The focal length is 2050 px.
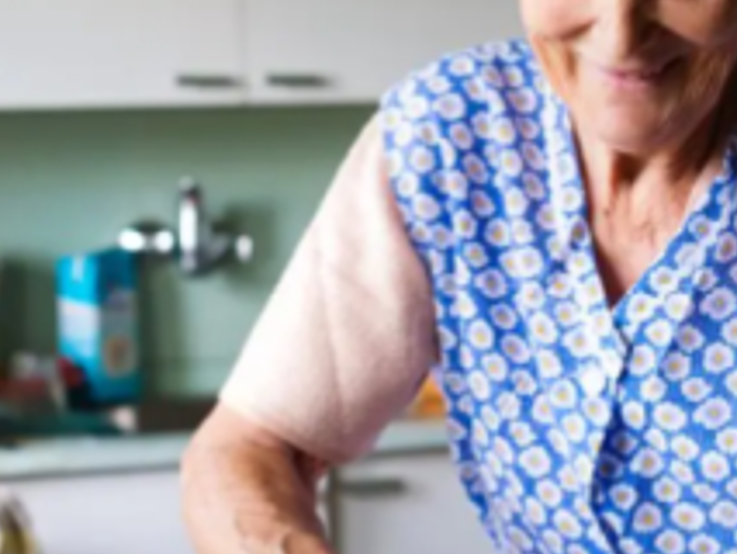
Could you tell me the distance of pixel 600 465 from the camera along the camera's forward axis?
1289mm

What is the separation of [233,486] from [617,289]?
276 mm

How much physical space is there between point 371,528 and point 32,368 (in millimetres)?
736

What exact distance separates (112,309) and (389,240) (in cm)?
203

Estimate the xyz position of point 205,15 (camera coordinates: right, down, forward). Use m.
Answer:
(-0.25, -0.40, 3.17)

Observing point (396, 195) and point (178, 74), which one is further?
point (178, 74)

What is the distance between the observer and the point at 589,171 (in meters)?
1.33

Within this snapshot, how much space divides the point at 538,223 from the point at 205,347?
7.41 ft

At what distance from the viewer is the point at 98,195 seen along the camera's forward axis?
347cm

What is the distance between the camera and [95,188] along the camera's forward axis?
347cm

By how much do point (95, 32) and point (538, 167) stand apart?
1.88m

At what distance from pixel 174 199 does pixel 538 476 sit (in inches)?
88.6

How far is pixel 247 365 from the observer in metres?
1.37

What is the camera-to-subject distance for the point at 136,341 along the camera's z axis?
3.42m

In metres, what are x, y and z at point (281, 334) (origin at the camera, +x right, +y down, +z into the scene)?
(-0.06, 0.04, 1.36)

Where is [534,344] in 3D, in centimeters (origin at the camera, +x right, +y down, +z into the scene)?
(11, 4, 132)

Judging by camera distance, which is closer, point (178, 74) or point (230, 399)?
point (230, 399)

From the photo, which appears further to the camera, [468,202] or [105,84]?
[105,84]

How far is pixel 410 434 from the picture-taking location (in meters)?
2.99

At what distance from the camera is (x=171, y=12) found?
10.4ft

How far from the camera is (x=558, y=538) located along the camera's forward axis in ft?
4.41
